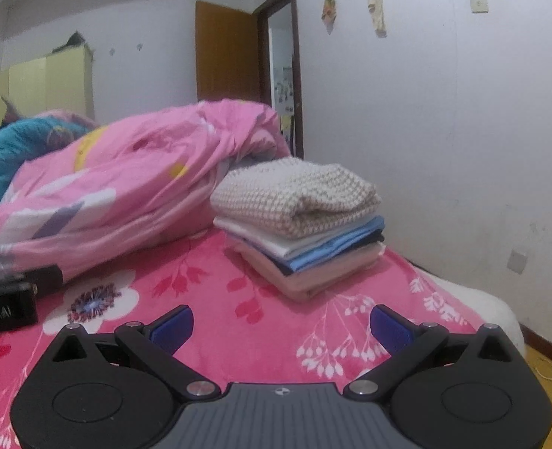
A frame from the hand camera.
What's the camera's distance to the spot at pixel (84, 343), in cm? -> The camera is 6.5cm from the spot at pixel (84, 343).
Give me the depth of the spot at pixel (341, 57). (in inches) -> I'd say 54.5in.
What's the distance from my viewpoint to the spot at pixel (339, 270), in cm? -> Its depth is about 48.2cm.
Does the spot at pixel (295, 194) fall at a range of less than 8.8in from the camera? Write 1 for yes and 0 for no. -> 0
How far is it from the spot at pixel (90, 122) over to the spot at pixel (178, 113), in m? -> About 0.453m apart.
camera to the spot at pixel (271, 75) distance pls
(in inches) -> Its depth is about 94.2in.
